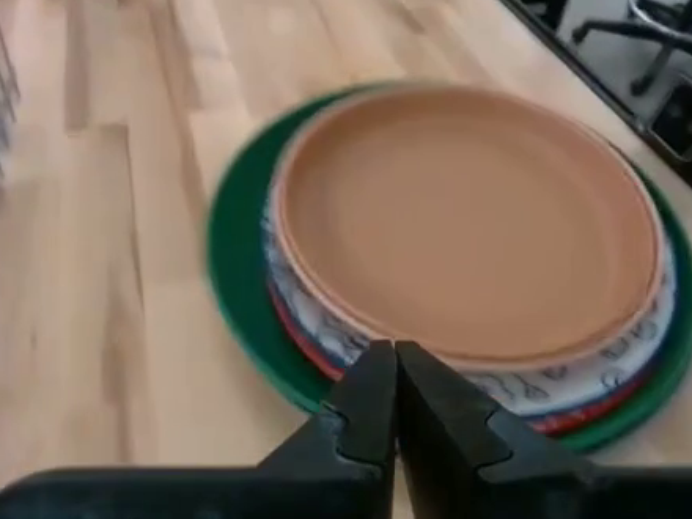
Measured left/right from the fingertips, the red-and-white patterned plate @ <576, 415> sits 8 cm right.
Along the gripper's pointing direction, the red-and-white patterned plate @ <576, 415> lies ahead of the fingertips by 8 cm.
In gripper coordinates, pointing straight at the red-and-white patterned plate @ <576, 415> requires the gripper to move down.
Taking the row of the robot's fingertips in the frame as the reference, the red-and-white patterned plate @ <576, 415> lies below it.
